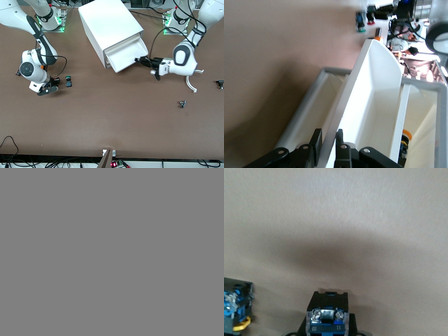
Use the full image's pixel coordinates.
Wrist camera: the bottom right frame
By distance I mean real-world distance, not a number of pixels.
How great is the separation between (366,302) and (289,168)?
13.8 centimetres

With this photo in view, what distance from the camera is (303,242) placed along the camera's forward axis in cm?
15.9

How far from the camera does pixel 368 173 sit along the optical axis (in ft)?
0.478

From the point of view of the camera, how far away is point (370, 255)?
0.156m

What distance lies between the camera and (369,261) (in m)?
0.157

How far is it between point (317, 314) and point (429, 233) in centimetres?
11.7

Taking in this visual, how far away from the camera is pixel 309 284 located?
16.4cm

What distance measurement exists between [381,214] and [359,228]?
2.3 cm

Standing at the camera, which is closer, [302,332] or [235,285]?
[302,332]

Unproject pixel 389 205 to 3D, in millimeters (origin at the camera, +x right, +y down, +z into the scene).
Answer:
(46, -40, 149)

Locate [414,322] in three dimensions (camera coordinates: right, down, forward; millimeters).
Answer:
(78, 70, 164)

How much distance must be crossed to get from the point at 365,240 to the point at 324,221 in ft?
0.132

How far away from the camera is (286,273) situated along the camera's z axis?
0.164m

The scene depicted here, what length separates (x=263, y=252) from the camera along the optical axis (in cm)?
16.2

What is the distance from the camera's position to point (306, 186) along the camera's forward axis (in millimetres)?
151

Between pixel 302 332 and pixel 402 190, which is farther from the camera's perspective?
pixel 402 190

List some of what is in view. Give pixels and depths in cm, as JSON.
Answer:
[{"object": "red button", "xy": [328, 330], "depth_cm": 11.9}]

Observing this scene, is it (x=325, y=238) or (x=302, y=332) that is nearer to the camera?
(x=302, y=332)
